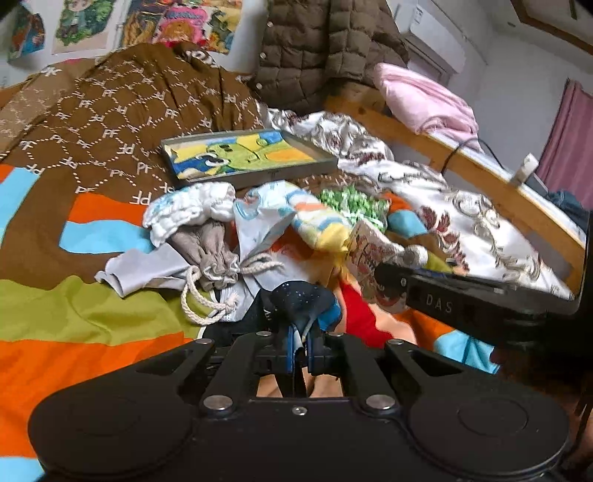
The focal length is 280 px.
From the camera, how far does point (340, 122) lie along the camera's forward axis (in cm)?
76.2

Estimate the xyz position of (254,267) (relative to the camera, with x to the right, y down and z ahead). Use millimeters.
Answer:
(-45, 11, 272)

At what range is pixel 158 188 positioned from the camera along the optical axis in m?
0.424

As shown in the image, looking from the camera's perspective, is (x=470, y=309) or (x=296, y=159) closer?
(x=470, y=309)

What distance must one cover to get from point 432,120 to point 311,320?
71.4cm

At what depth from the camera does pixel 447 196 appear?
0.505m

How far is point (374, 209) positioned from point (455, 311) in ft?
1.221

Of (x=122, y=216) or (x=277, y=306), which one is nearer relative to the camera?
(x=277, y=306)

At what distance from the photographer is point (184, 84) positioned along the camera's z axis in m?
0.622

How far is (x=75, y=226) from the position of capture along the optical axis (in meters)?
0.264

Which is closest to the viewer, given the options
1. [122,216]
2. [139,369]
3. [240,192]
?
[139,369]

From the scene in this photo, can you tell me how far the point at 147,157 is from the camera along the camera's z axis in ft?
1.661

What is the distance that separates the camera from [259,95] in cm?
92.0

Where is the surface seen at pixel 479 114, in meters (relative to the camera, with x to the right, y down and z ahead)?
(1.926, -1.520, 2.236)

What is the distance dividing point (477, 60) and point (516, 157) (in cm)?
107.7

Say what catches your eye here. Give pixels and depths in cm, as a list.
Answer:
- dark navy starry sock (302, 302): 14.7 cm
- grey drawstring pouch (215, 252): 27.4 cm
- striped bedspread (74, 315): 16.7 cm
- wooden bed rail (463, 159): 56.1 cm
- grey cloth (145, 267): 23.4 cm
- brown patterned quilt (130, 111): 50.5 cm

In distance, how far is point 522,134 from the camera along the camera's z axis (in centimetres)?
192.8

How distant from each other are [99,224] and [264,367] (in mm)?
321
